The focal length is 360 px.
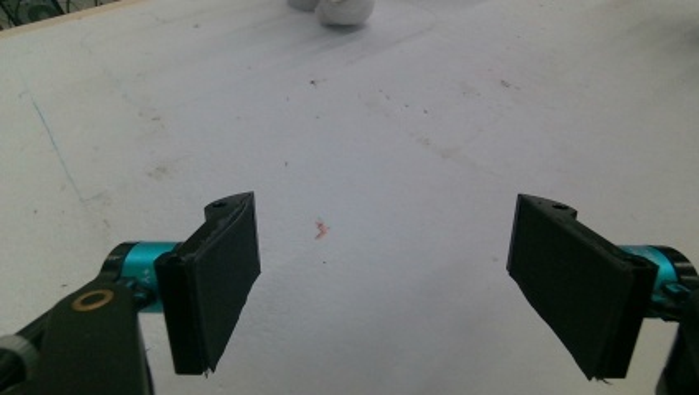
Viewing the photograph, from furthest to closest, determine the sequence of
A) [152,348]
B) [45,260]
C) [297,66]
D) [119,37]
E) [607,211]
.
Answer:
[119,37]
[297,66]
[607,211]
[45,260]
[152,348]

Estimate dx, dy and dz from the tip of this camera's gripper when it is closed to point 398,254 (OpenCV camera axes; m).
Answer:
(0.015, 0.021, 0.066)

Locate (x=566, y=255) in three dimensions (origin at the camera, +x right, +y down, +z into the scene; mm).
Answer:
(49, 13, 81)

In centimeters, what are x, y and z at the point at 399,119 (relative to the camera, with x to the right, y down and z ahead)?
(3.6, -5.6, 25.7)

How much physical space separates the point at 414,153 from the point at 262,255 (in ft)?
0.38

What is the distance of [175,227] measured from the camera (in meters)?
0.19

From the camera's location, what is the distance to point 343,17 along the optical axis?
0.34 meters

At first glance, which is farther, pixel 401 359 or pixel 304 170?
pixel 304 170

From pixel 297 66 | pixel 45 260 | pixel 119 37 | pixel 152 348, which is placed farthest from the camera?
pixel 119 37

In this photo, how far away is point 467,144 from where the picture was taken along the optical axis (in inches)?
9.39

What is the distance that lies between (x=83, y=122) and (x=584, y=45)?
1.448ft

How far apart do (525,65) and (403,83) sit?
0.12 meters

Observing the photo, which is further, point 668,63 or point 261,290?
point 668,63

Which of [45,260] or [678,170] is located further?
[678,170]

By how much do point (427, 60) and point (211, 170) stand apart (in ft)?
0.70

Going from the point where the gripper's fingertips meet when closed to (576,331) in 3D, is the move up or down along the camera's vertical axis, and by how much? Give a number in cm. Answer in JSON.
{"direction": "down", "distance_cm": 2.2}

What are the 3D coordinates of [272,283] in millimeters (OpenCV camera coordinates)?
(-36, 40, 168)

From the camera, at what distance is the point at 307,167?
222 millimetres

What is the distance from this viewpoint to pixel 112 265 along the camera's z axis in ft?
0.25

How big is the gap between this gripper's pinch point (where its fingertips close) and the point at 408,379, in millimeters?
70

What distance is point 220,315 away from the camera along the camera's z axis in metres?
0.08

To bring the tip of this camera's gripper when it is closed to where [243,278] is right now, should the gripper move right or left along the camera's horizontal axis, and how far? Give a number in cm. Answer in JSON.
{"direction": "left", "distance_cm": 3.7}

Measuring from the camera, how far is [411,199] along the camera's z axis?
0.20m

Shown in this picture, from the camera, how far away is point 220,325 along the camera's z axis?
78 millimetres

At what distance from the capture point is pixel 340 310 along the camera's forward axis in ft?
0.52

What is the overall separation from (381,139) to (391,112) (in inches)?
1.27

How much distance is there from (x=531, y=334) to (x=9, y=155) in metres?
0.32
